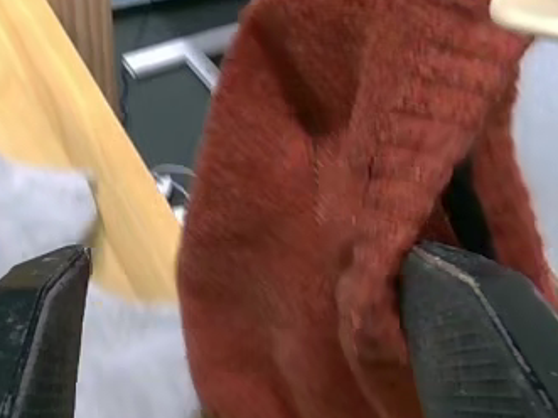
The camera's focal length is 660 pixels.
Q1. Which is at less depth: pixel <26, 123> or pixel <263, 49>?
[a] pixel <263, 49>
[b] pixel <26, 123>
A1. [a]

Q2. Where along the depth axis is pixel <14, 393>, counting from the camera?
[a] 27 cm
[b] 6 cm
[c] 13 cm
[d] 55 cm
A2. [b]

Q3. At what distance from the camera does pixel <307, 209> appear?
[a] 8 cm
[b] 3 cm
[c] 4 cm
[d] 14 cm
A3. [d]

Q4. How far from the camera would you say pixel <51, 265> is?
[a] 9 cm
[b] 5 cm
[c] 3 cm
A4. [a]

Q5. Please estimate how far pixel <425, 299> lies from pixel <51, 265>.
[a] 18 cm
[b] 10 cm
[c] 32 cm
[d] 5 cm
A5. [d]

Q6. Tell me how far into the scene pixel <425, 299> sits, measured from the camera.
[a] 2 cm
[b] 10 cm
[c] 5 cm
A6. [b]

